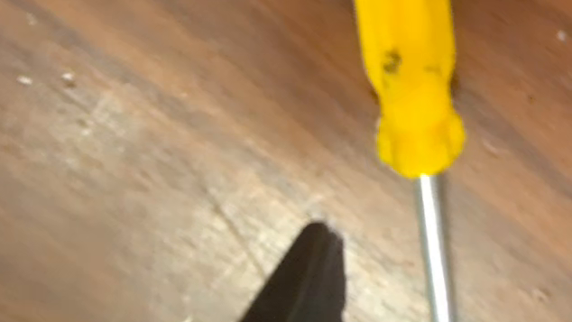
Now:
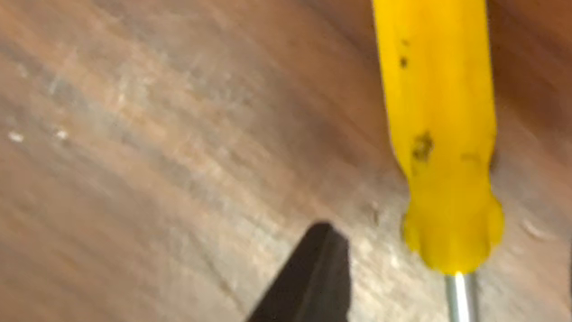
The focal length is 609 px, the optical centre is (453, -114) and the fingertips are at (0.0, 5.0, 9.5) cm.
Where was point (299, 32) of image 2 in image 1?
out of view
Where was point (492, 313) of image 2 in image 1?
[457, 223]
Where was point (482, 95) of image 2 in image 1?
[441, 17]
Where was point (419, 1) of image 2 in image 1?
out of view
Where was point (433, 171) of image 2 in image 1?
[401, 83]
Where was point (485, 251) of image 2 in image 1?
[448, 157]
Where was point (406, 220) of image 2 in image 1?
[378, 134]
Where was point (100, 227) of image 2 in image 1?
[102, 159]
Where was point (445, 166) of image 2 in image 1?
[411, 78]
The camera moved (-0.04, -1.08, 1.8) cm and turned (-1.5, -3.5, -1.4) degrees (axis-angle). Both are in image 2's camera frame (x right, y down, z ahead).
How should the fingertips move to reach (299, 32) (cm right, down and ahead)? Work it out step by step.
In image 1: out of view, so can't triangulate
Depth by eye ~ 10.7 cm
Right of the camera ~ -2.7 cm
Down from the camera ~ 2.4 cm
Offset = (right, down, depth) - fingertips = (-2.7, 2.4, 10.7) - (0.0, 5.0, 9.5) = (-2.7, -2.6, 1.2) cm
If I closed now, would that point be between the fingertips? no
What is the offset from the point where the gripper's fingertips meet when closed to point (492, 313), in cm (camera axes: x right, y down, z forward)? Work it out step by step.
In image 1: (457, 223)
Lens distortion: small
With the camera's turn undone = (457, 223) rotated by (1.5, 3.5, 1.4) degrees = (486, 204)
Shift in y = 204 - 313 = -109 px
Pixels from centre = 204 - (-114) = 318 px
Depth = (focal length * move down - pixels from centre * move ahead) / shift = (609 * (-1.08) - 318 * 1.8) / (-109) = (-657.72 - 572.4) / (-109) = -1230.12 / (-109) = 11.3 cm
Right of the camera ~ 0.7 cm
Down from the camera ~ 7.4 cm
Offset = (right, down, depth) - fingertips = (0.7, 7.4, 11.3) - (0.0, 5.0, 9.5) = (0.7, 2.4, 1.8) cm
If I closed now, would that point be between the fingertips? no
